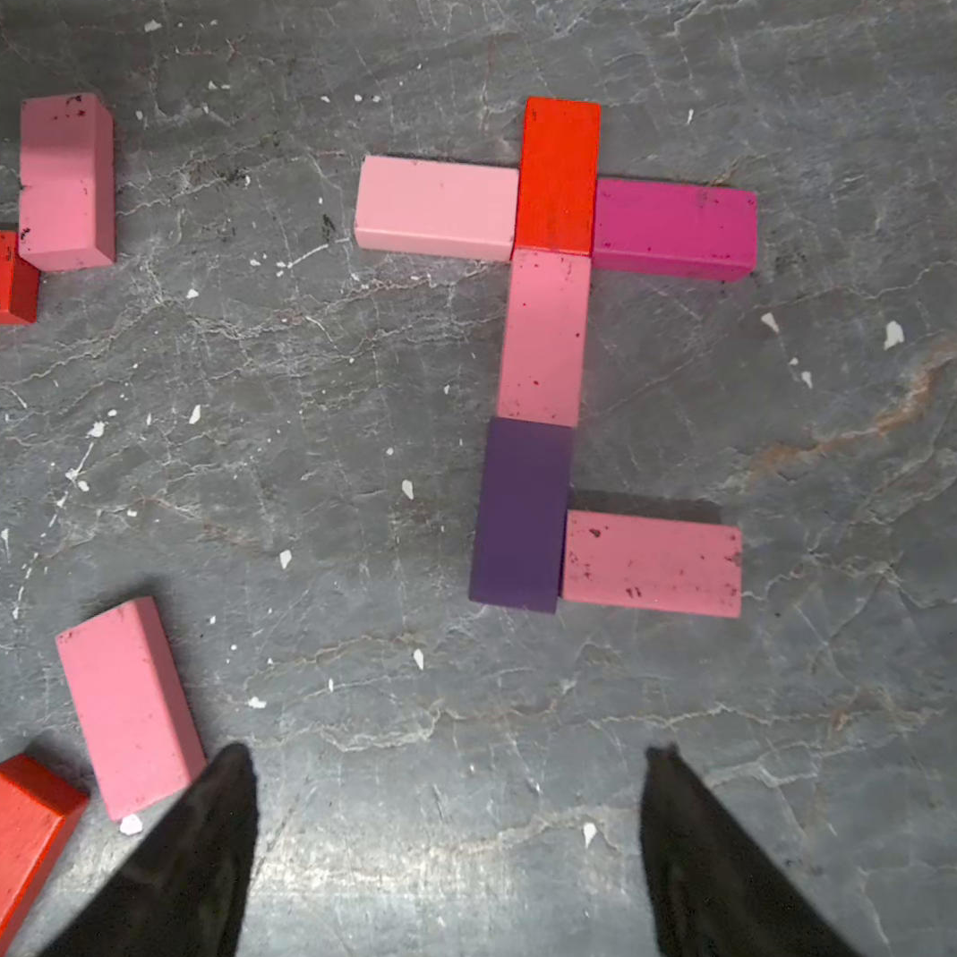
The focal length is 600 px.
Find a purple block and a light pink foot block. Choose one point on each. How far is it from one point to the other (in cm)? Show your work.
Purple block: pixel (526, 458), depth ≈ 21.1 cm
Light pink foot block: pixel (115, 652), depth ≈ 20.2 cm
Difference across the image ≈ 15.1 cm
Depth difference = 21.1 - 20.2 = 0.9 cm
Distance = √(difference across the image² + depth difference²) = √(15.1² + 0.9²) = 15.1 cm
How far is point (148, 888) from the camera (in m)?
0.07
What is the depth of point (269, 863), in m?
0.20
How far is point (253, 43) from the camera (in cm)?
25.3
